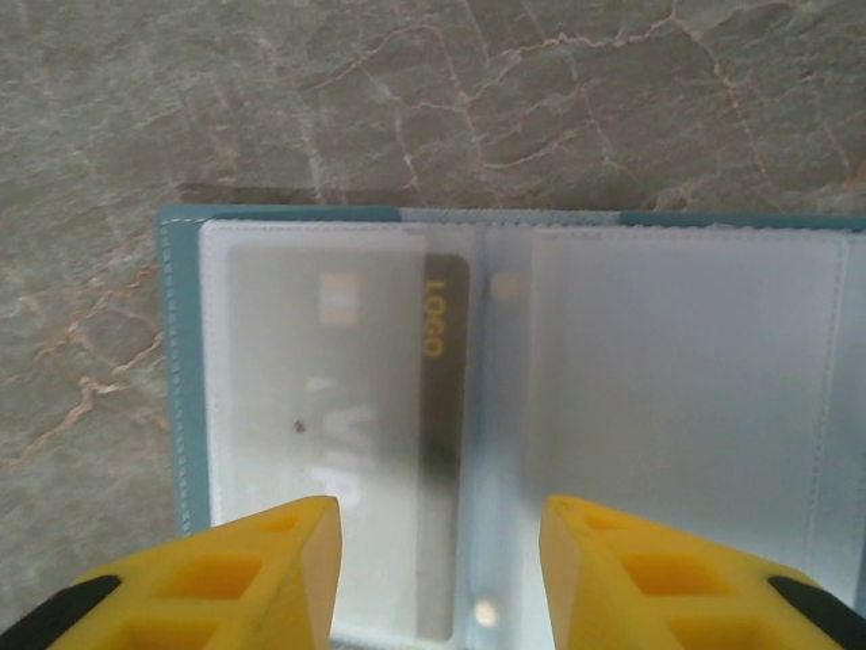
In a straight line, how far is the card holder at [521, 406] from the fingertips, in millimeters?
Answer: Around 26 mm
